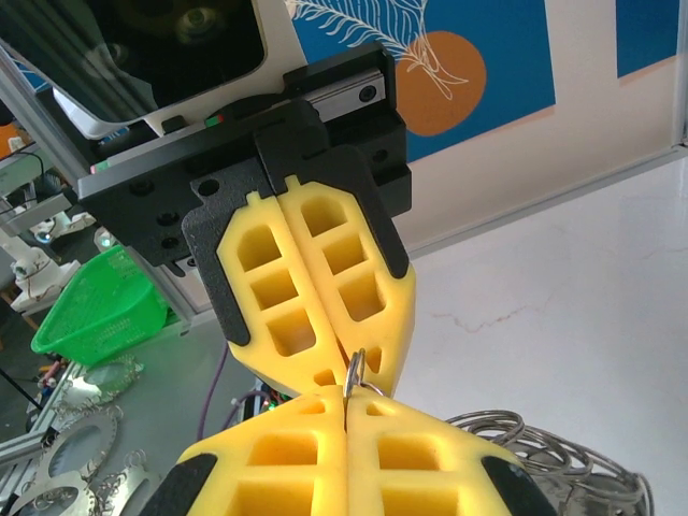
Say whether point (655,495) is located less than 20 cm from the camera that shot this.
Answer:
No.
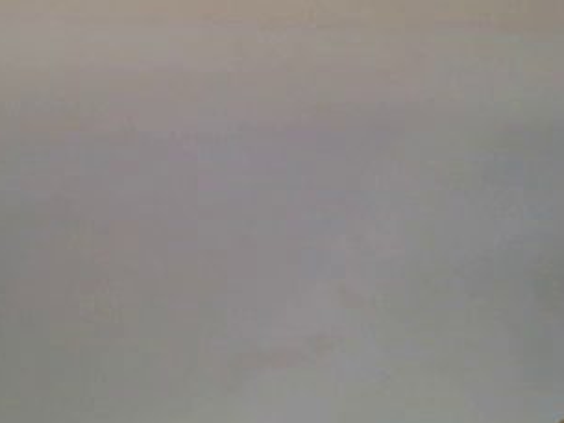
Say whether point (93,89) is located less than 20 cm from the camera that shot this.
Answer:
No.
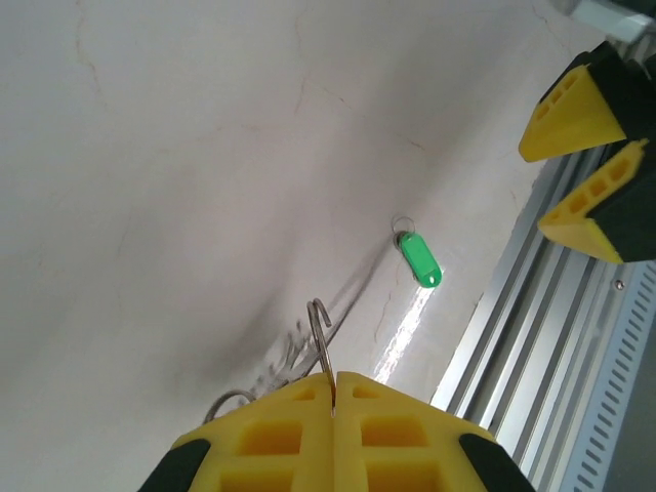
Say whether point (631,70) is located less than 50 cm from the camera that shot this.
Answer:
Yes.
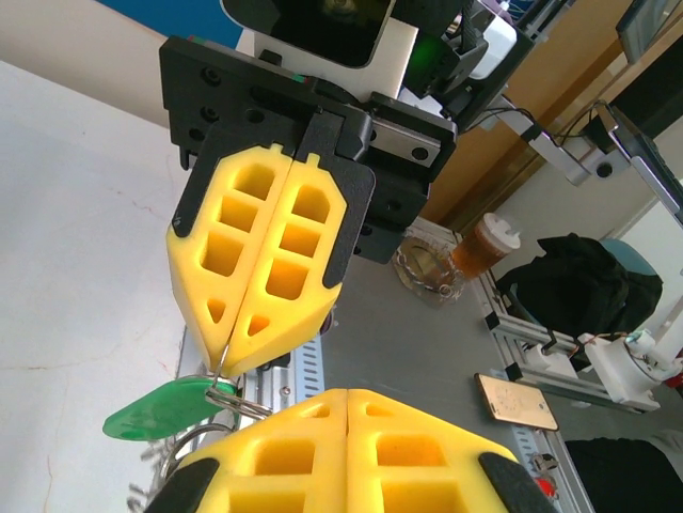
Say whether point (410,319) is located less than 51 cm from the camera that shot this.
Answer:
No.
